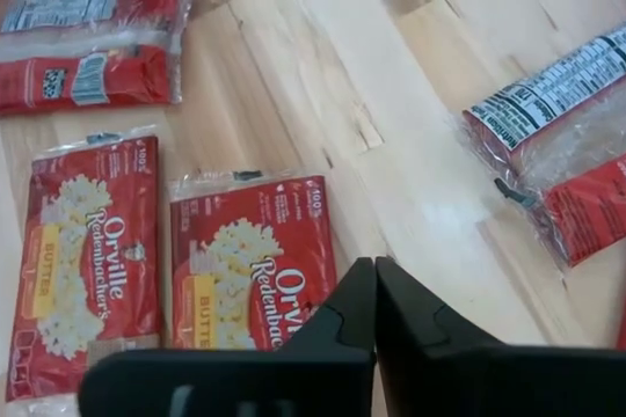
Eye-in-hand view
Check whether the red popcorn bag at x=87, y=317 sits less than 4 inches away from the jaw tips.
no
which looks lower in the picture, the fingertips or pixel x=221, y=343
pixel x=221, y=343
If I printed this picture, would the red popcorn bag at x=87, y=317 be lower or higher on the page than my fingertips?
lower
